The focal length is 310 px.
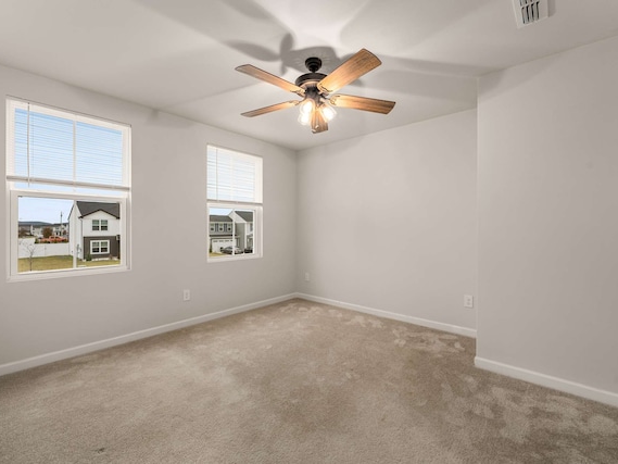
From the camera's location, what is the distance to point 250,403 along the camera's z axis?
2150 mm

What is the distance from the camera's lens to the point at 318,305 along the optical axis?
15.4ft

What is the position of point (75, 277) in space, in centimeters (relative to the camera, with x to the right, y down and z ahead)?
(-220, 43, 289)

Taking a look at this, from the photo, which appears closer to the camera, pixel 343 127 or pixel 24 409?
pixel 24 409

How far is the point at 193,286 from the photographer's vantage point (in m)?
3.83

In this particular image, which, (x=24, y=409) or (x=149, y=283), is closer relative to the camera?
(x=24, y=409)

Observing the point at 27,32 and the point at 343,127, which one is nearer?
the point at 27,32

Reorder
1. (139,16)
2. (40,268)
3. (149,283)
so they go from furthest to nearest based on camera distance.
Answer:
1. (149,283)
2. (40,268)
3. (139,16)

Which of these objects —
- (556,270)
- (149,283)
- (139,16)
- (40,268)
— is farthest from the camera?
(149,283)

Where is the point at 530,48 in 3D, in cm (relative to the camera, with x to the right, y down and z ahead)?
(162, -134, 227)

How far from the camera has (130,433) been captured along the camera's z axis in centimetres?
184

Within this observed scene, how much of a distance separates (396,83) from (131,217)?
117 inches

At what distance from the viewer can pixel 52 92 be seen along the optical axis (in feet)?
9.00

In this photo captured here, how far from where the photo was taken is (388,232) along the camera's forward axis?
415cm

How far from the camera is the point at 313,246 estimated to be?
16.5 feet

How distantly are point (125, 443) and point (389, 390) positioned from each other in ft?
5.73

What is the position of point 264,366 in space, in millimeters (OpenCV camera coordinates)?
(-392, 1185, 2708)

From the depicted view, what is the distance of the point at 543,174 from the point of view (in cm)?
240

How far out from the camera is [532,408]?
2112 millimetres

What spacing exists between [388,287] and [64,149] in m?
3.90

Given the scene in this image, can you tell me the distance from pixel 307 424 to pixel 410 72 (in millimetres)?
2756

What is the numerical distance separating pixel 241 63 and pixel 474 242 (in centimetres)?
299

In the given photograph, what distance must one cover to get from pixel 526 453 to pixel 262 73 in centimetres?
267
